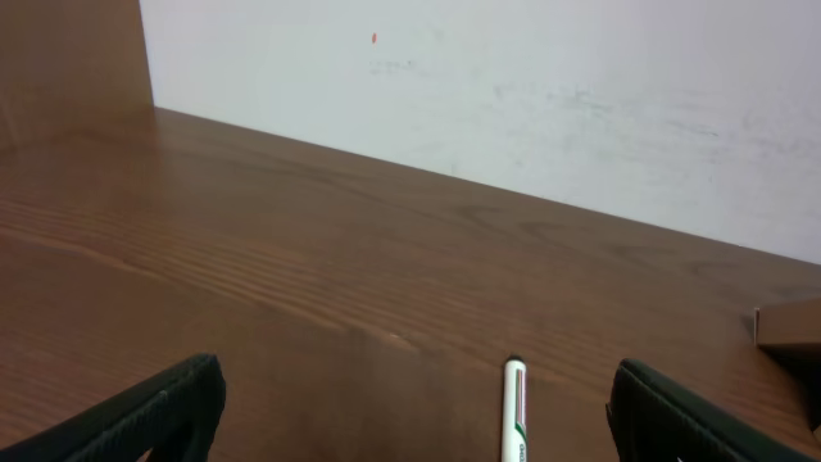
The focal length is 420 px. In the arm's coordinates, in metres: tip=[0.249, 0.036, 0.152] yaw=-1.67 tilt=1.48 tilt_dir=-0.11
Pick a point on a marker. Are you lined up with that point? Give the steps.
Marker: at (515, 430)
Where the gripper would land, going straight down: below the image
Offset right in the image ≈ 0.090 m
Offset up in the image ≈ 0.095 m
Image right, in the arm's axes = (cos(yaw), sin(yaw)) = (cos(-1.67), sin(-1.67)) = (-0.099, -0.995)
Image up, in the arm's axes = (-sin(yaw), cos(yaw)) = (0.995, -0.099)
Move = offset right * image right + offset up * image up = 0.090 * (-0.099, -0.995) + 0.095 * (0.995, -0.099) = (0.086, -0.099) m
Goal = tip + move = (0.249, 0.036) + (0.086, -0.099) = (0.335, -0.063) m
Distance to move = sqrt(0.086^2 + (-0.099)^2) = 0.131 m
Lined up (within 0.02 m)? 0.131 >= 0.02, so no
